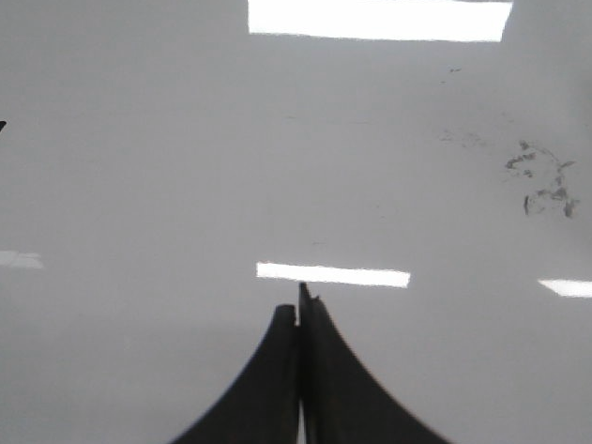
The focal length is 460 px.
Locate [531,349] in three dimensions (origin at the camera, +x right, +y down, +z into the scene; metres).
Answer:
(0.153, 0.083, 0.302)

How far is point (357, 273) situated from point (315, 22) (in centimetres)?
20.3

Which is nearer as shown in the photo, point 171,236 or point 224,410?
point 224,410

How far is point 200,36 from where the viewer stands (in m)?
0.364

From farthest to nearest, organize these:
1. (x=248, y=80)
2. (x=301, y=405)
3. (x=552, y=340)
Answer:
1. (x=248, y=80)
2. (x=552, y=340)
3. (x=301, y=405)

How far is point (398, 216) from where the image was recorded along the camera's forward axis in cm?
32.8

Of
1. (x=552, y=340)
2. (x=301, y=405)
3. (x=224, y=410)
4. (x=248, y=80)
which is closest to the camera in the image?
(x=224, y=410)

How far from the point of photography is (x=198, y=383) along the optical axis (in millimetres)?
311

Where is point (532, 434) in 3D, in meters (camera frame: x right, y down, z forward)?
(0.146, 0.131, 0.288)

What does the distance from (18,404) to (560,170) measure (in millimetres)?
407

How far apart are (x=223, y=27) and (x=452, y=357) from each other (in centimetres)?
29.8

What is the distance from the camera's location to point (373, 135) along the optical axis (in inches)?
13.51

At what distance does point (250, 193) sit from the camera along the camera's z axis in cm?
33.6

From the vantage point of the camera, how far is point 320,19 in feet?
1.201

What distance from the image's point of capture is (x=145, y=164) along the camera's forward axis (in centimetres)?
34.1

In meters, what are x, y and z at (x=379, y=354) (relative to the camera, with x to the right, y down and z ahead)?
(0.055, 0.087, 0.306)

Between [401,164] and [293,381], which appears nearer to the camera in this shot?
[293,381]

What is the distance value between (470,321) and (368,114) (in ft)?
0.540

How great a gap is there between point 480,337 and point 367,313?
2.95 inches

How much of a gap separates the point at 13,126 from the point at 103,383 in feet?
0.665

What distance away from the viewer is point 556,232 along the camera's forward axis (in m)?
0.324

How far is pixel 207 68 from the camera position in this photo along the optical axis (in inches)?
14.09

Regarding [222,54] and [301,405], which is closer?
[301,405]
